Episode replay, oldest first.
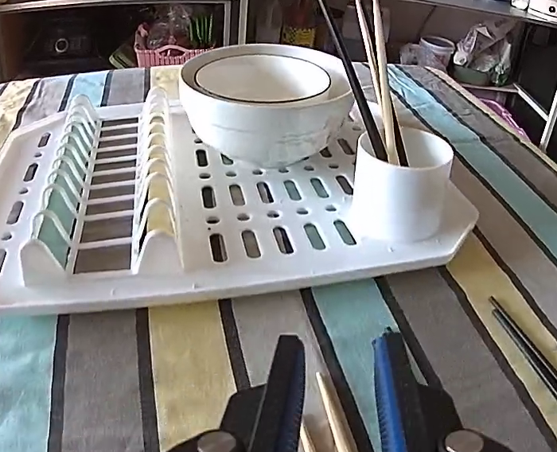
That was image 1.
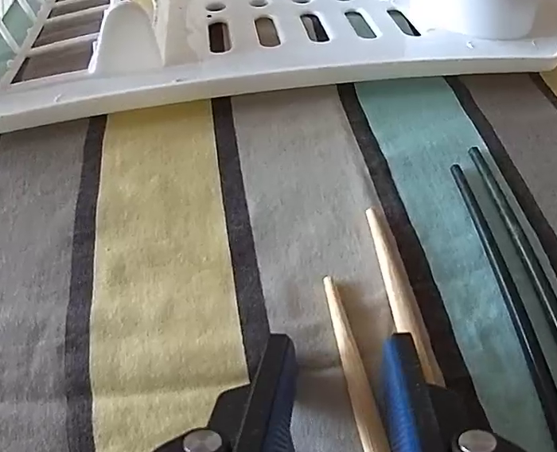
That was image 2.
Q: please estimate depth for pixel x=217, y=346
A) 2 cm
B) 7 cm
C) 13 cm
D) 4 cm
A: C
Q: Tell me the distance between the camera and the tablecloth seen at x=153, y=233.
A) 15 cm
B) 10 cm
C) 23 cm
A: A
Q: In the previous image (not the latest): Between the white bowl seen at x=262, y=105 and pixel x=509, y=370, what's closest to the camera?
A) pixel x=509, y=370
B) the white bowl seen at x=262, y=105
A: A
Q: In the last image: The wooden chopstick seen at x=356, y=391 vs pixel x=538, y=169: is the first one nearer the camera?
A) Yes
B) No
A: A
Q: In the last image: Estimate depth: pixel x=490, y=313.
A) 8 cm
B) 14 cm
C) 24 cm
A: B
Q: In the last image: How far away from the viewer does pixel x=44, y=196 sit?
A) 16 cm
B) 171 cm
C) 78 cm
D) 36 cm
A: A
